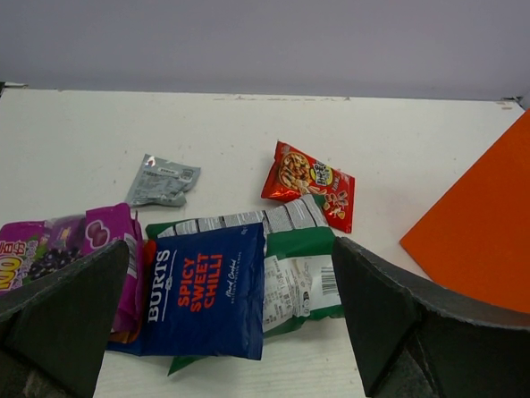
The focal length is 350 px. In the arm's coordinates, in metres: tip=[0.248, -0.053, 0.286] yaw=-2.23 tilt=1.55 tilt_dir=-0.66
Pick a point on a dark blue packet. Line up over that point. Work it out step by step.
Dark blue packet: pixel (205, 300)
Where the gripper would land: (205, 383)
Gap right in the picture ≈ -0.007 m
Gap up in the picture ≈ 0.059 m
Picture right, in the arm's axes = (cos(yaw), sin(yaw)) = (cos(-2.23), sin(-2.23)) = (-0.612, -0.790)
Picture up, in the arm's axes = (-sin(yaw), cos(yaw)) = (0.790, -0.612)
Move = gap right × picture right + gap up × picture up = -0.007 × (-0.612, -0.790) + 0.059 × (0.790, -0.612) = (0.051, -0.031) m
New position = tip + move = (0.248, -0.053) + (0.051, -0.031) = (0.299, -0.084) m
Length of the move = √(0.051² + (-0.031)²) = 0.060 m
Lined up before the move (within 0.02 m)? 0.060 ≥ 0.02, so no
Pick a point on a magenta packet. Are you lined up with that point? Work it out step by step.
Magenta packet: pixel (28, 250)
Where the gripper would land: (205, 383)
Gap right in the picture ≈ -0.198 m
Gap up in the picture ≈ 0.111 m
Picture right, in the arm's axes = (cos(yaw), sin(yaw)) = (cos(-2.23), sin(-2.23)) = (-0.612, -0.790)
Picture up, in the arm's axes = (-sin(yaw), cos(yaw)) = (0.790, -0.612)
Move = gap right × picture right + gap up × picture up = -0.198 × (-0.612, -0.790) + 0.111 × (0.790, -0.612) = (0.209, 0.088) m
New position = tip + move = (0.248, -0.053) + (0.209, 0.088) = (0.457, 0.035) m
Length of the move = √(0.209² + 0.088²) = 0.227 m
Lined up (within 0.02 m)? 0.227 ≥ 0.02, so no
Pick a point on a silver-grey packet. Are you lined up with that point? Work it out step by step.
Silver-grey packet: pixel (161, 182)
Where the gripper would land: (205, 383)
Gap right in the picture ≈ -0.082 m
Gap up in the picture ≈ 0.255 m
Picture right, in the arm's axes = (cos(yaw), sin(yaw)) = (cos(-2.23), sin(-2.23)) = (-0.612, -0.790)
Picture up, in the arm's axes = (-sin(yaw), cos(yaw)) = (0.790, -0.612)
Move = gap right × picture right + gap up × picture up = -0.082 × (-0.612, -0.790) + 0.255 × (0.790, -0.612) = (0.252, -0.091) m
New position = tip + move = (0.248, -0.053) + (0.252, -0.091) = (0.500, -0.144) m
Length of the move = √(0.252² + (-0.091)²) = 0.268 m
Lined up (within 0.02 m)? 0.268 ≥ 0.02, so no
